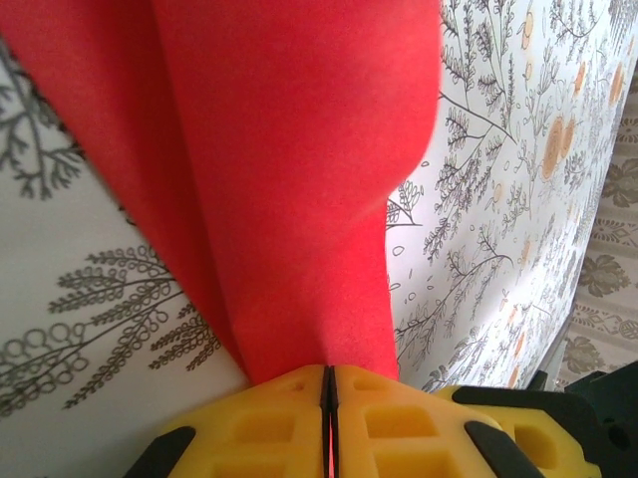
Quick one: depth of point column 516, row 246? Measure in cm. No need to be exact. Answer: 23 cm
By how much does the camera's distance to point column 611, row 309 exceed its distance to point column 543, row 68? Measure in cm. No need to be exact. Answer: 39 cm
How far from point column 516, row 246 is point column 605, row 145? Measure in cm. No need to be exact. Answer: 31 cm
closer to camera: point column 282, row 421 or point column 605, row 145? Answer: point column 282, row 421
How far away does point column 334, row 60 sit from the point where this was shot? Measure in cm. No need to be exact. Answer: 7 cm
Estimate depth: point column 576, row 278. Measure in cm. No need to be exact. Answer: 53 cm
If you measured straight from point column 282, row 421 to point column 611, row 309 with a ruler, what would you get? Measure in cm. No need to be exact. Answer: 67 cm
